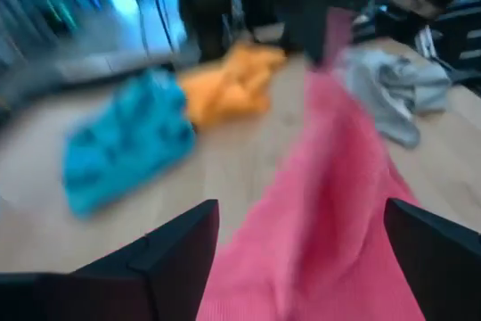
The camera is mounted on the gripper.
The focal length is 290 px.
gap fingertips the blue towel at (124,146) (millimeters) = 342
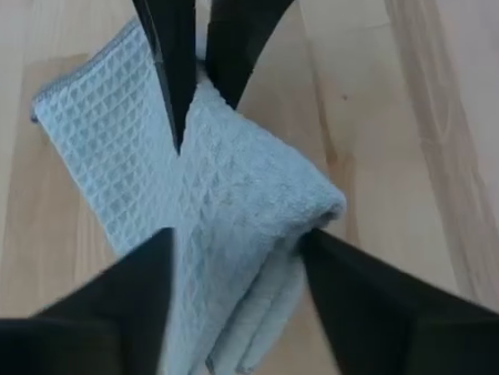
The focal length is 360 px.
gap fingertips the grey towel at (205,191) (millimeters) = 22
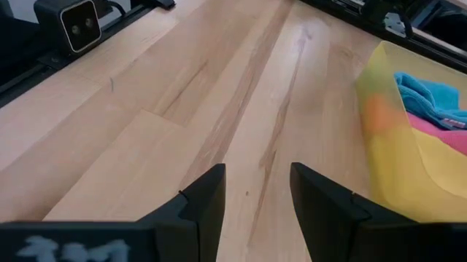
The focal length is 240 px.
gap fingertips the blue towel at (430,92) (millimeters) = 362
